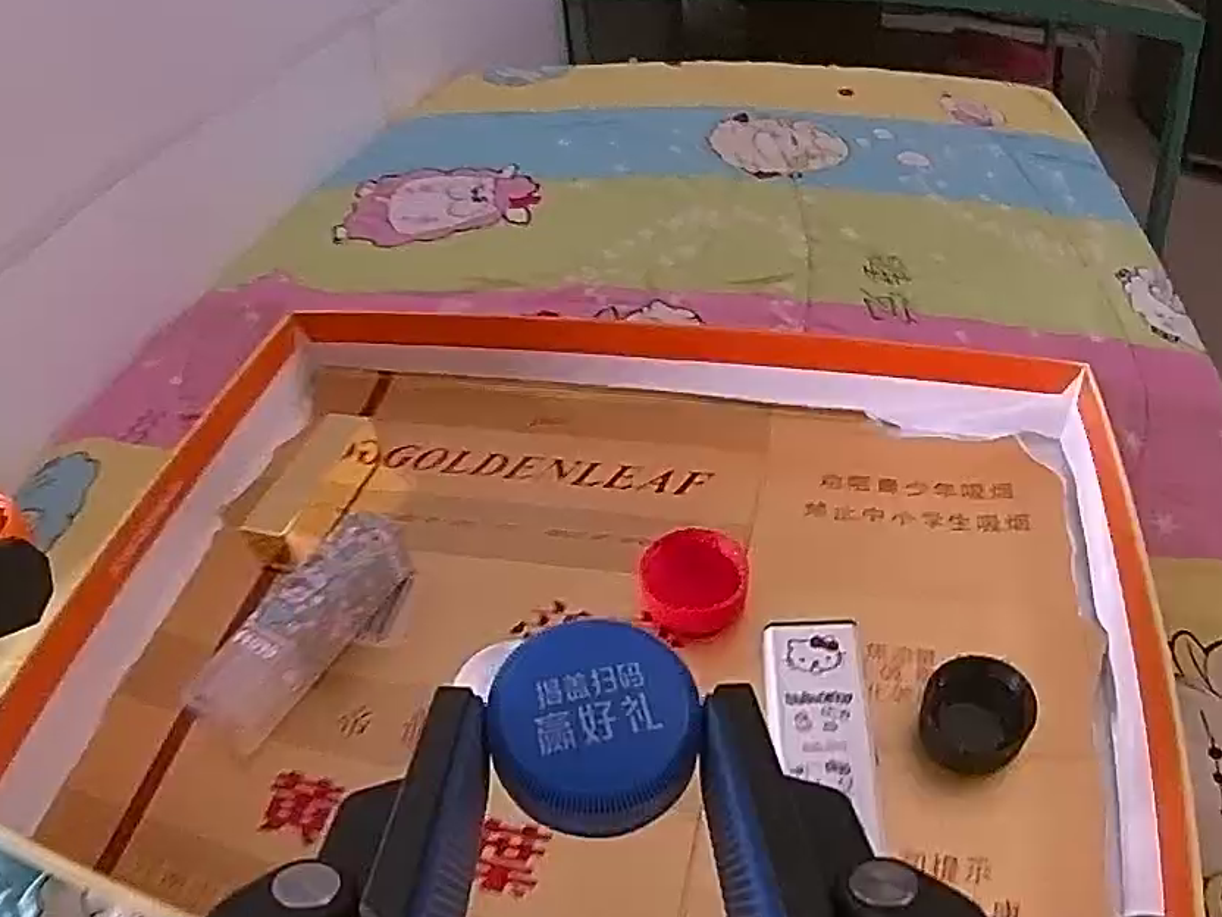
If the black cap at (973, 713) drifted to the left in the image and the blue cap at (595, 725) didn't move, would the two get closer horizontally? yes
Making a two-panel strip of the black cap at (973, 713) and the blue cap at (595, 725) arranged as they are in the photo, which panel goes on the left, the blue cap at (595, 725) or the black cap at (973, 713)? the blue cap
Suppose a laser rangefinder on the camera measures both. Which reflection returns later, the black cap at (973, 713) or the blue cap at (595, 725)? the black cap
